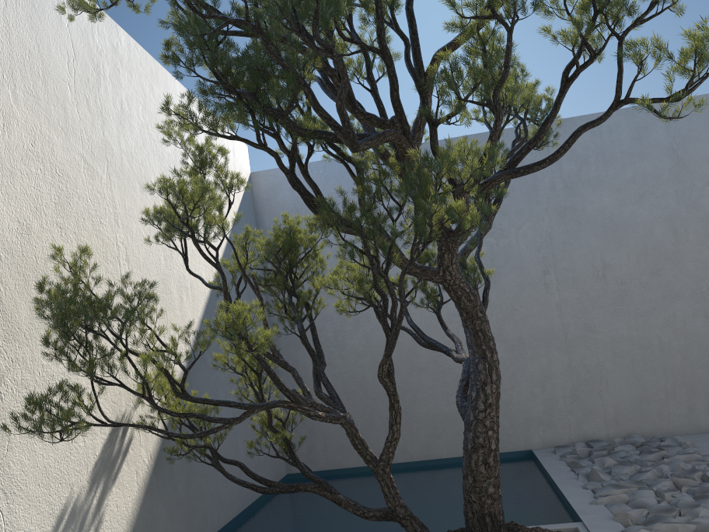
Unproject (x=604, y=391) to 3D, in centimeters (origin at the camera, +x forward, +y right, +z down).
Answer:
(573, 209, 105)

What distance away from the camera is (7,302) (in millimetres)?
2537

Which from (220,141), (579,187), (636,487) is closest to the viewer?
(636,487)

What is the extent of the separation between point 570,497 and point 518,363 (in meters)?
1.94

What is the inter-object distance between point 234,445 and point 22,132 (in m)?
2.68

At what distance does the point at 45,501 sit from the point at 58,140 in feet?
5.15

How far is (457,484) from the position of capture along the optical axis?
493cm

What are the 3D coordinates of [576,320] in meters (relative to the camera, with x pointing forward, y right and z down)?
(5.82, 1.87, 0.46)

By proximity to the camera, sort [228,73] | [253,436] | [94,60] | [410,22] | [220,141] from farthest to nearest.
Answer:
[220,141], [253,436], [94,60], [410,22], [228,73]

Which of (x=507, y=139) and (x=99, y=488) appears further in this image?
(x=507, y=139)

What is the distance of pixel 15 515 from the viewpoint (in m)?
2.36

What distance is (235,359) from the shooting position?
3.41m

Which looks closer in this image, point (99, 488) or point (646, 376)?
point (99, 488)

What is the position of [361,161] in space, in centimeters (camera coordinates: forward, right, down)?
(274, 3, -41)

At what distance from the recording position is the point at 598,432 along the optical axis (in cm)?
570

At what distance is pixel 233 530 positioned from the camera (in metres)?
4.35

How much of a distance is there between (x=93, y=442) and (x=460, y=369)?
11.8ft

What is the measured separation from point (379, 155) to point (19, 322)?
5.49 ft

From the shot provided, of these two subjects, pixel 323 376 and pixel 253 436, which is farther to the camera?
pixel 253 436

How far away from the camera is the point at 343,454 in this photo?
235 inches

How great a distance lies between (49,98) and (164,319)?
1.36 m

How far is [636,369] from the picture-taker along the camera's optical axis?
5712 millimetres

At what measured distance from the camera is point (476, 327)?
10.2 feet
